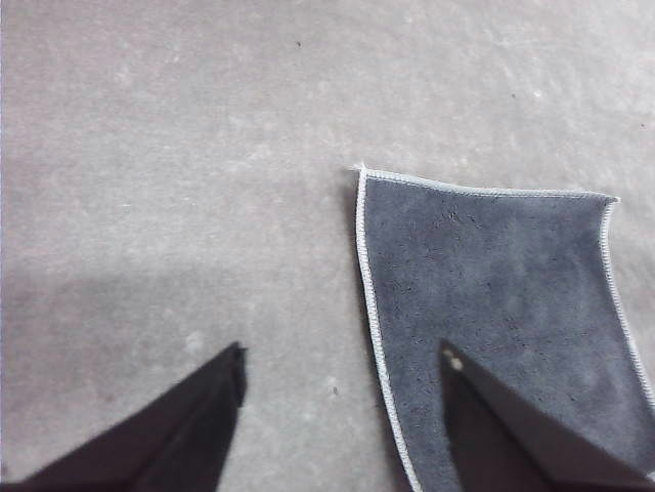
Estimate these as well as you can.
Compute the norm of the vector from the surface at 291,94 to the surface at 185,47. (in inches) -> 2.9
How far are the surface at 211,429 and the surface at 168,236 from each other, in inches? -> 6.6
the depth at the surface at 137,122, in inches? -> 10.4
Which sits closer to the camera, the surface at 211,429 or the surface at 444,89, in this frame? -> surface at 211,429
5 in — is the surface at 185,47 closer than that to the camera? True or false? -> False
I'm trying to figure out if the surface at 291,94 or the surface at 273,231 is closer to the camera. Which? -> surface at 273,231
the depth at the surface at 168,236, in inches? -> 9.7
